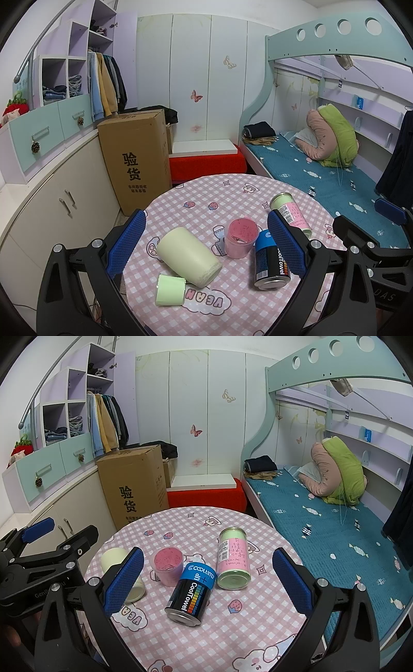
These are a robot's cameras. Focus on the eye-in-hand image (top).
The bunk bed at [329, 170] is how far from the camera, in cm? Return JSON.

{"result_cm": 111.8}

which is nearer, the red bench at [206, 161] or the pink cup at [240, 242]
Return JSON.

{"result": "pink cup"}

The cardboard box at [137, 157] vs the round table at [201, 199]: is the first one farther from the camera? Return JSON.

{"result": true}

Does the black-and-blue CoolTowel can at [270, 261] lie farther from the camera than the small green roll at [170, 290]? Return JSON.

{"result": true}

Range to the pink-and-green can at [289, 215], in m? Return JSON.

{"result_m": 0.306}

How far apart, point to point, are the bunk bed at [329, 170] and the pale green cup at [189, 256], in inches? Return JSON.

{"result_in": 57.1}

